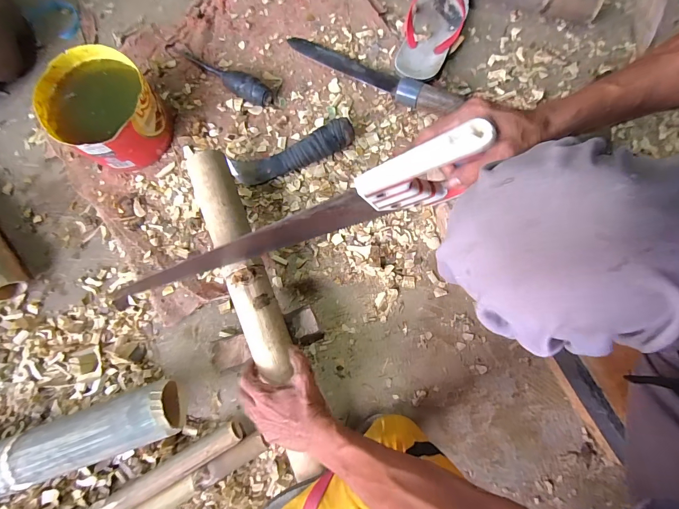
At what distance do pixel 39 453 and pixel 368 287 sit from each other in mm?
456

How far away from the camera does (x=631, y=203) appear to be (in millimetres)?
141

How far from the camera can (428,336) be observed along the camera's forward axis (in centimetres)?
51.7

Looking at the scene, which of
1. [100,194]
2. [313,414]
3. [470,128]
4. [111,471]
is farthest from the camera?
[100,194]

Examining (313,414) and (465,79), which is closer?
(313,414)

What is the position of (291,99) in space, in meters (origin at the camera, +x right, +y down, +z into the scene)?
(-0.079, -0.255, 0.562)

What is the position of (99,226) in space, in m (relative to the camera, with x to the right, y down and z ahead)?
(-0.377, -0.044, 0.537)

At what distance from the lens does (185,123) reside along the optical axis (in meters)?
0.561

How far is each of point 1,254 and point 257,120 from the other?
1.394 ft

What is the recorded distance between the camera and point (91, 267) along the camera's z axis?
0.530 metres

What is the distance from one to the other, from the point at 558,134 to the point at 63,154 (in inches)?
27.11

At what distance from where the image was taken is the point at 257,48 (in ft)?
1.900

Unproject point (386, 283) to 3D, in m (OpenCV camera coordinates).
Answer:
(0.073, 0.045, 0.526)

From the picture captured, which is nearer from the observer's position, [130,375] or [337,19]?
[130,375]

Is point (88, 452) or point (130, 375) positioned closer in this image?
point (88, 452)

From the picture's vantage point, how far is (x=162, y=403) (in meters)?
0.410

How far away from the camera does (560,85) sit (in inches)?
21.97

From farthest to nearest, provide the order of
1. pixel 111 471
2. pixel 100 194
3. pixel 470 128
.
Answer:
pixel 100 194, pixel 111 471, pixel 470 128

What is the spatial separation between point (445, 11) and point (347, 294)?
1.648ft

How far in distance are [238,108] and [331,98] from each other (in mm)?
156

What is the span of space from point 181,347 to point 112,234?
0.209 metres

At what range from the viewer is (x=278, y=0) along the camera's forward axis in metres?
0.590

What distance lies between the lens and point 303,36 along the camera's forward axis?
58.0cm
